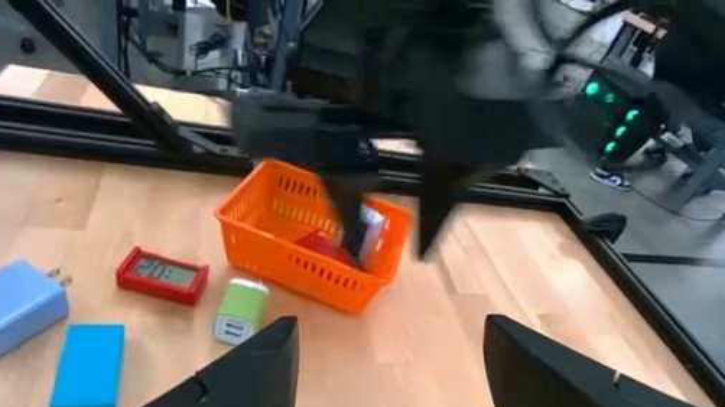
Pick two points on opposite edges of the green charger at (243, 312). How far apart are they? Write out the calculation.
Real size ≈ 3.2 cm
Edge pixels: (220, 306), (262, 318)
Apparent size = sqrt((262 - 220)^2 + (318 - 306)^2) = 44 px
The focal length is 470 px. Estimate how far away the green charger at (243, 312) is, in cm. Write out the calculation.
Depth = focal length * real size / apparent size = 470 * 3.2 / 44 = 34.2 cm
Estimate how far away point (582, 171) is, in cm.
306.5
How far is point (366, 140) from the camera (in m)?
0.234
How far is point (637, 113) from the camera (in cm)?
300.0
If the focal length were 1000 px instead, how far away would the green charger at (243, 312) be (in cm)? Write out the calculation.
Depth = focal length * real size / apparent size = 1000 * 3.2 / 44 = 72.7 cm
